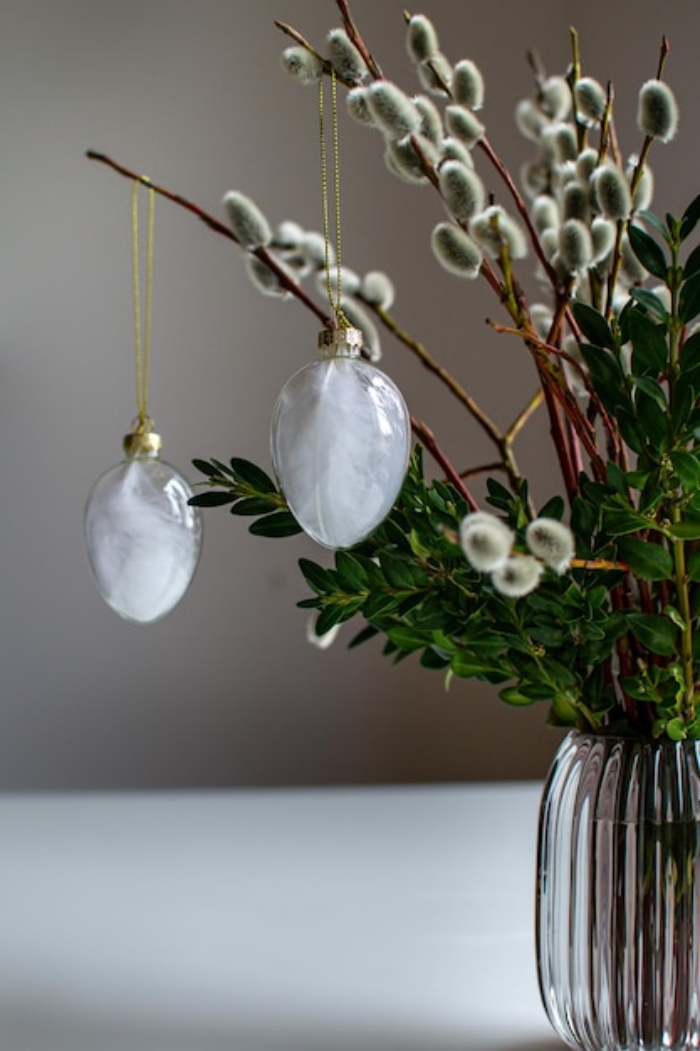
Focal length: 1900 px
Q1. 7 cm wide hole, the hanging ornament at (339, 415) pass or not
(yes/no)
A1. yes

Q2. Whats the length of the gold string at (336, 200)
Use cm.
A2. About 9.1 cm.

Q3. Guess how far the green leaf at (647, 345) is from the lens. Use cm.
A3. Estimated at 60.2 cm.

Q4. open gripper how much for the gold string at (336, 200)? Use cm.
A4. Looks like 0.6 cm.

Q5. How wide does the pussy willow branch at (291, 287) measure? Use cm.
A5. 0.4 cm

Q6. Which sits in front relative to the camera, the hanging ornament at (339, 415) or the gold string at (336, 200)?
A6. The closer one is the hanging ornament.

